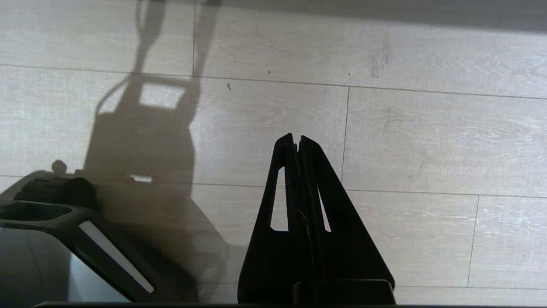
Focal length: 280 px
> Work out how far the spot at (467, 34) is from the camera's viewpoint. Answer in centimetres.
Around 52.9 cm
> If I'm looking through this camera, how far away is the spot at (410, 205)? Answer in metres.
Around 0.560 m
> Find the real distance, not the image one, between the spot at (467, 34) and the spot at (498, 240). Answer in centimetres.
Around 42.3 cm
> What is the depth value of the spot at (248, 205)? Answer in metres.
Around 0.544 m
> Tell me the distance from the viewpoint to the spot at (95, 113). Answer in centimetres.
Around 50.9 cm
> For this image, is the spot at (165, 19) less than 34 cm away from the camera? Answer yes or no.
No
